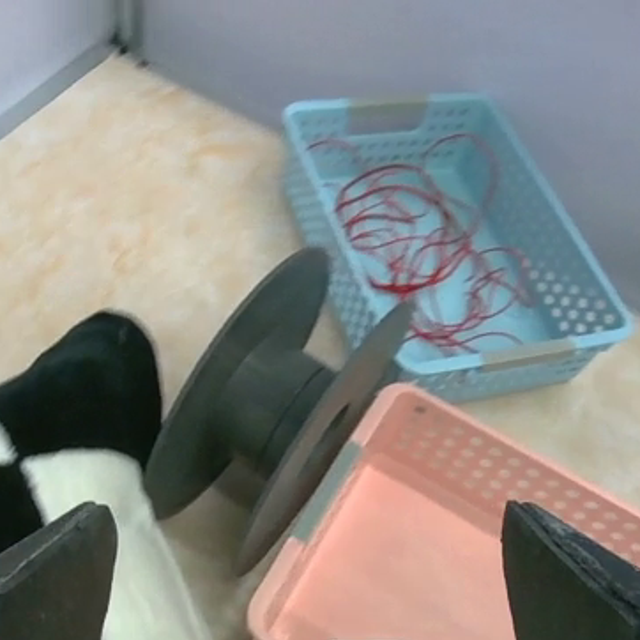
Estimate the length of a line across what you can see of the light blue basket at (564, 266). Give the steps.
Actual span ≈ 30.7 cm
Opposite edges: (345, 99), (528, 389)
Apparent span = √((528 − 345)² + (389 − 99)²) = 343 px
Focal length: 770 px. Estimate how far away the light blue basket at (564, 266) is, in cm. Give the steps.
Depth = focal length × actual span / apparent span = 770 × 30.7 / 343 = 68.9 cm
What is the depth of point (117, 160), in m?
0.720
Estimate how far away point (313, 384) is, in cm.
45.4
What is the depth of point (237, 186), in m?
0.729
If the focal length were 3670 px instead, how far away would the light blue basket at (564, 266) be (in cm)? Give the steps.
Depth = focal length × actual span / apparent span = 3670 × 30.7 / 343 = 328.5 cm
